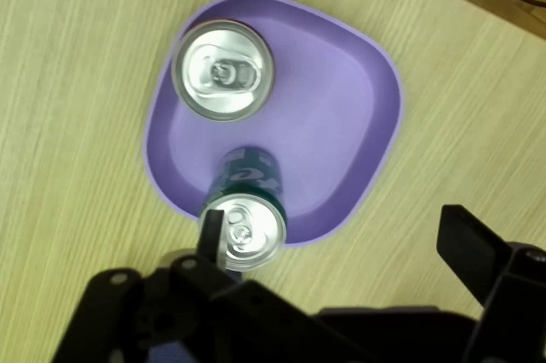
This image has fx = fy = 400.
[request] Moving the purple tray at [325, 122] toward the can at [222, 67]: is that a move to the left or to the right in this view?
[reply] Left.
[request] If the robot picked up the can at [222, 67] and carried it over to the purple tray at [325, 122], would it move up or down in the image?
[reply] Down.
[request] Would the can at [222, 67] turn out narrow enough for fingers spreading to 1 in? Yes or no?
[reply] No.
[request] The purple tray at [325, 122] is the goal; which way does the can at [222, 67] move relative to the camera: farther or closer?
[reply] Farther.
